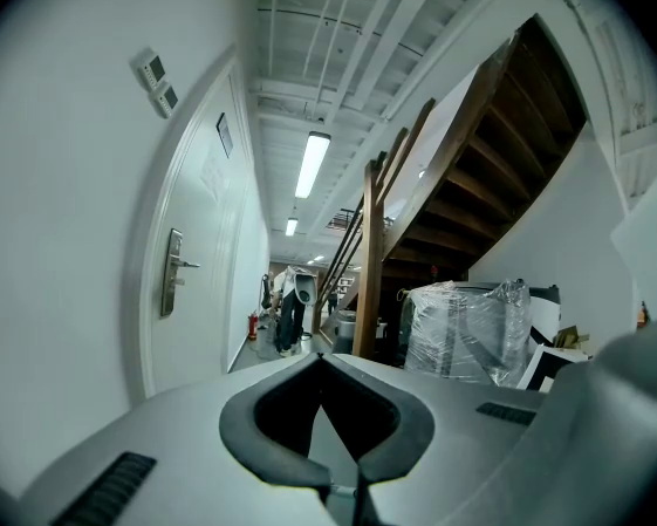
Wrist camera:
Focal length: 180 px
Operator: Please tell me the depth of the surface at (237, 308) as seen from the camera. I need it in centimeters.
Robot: About 213.2 cm
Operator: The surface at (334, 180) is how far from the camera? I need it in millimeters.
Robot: About 3041 mm
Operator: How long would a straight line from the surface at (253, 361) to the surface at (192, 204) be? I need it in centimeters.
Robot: About 222.2 cm
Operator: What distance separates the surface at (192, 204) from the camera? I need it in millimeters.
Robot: About 762 mm
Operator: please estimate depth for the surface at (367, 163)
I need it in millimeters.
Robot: About 2147 mm
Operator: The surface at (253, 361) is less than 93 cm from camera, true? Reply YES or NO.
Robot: NO
